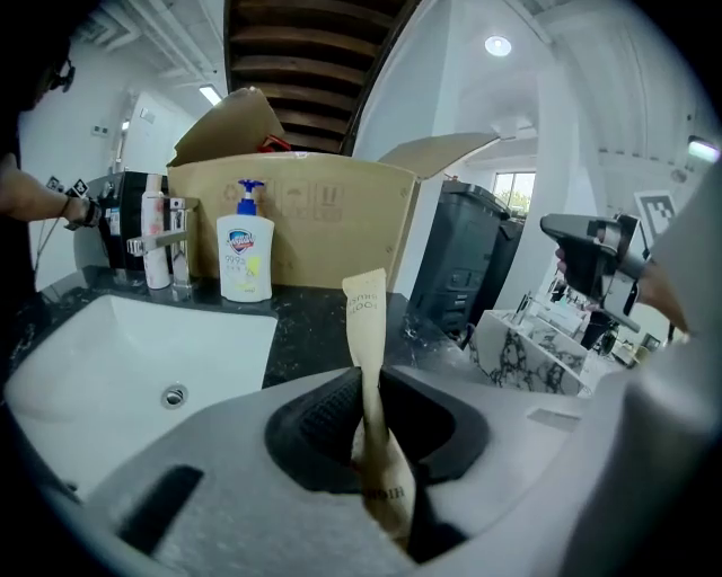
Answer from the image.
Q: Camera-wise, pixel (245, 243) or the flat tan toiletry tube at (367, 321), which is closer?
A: The flat tan toiletry tube at (367, 321).
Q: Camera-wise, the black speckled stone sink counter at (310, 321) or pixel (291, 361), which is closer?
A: Pixel (291, 361).
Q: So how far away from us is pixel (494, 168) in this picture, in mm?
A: About 4231 millimetres.
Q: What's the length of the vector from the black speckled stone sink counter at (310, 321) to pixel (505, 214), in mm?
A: About 1171 millimetres.
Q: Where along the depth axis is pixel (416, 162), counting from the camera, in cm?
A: About 38.2 centimetres.
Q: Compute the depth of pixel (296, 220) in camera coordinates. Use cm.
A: About 29.0 centimetres.
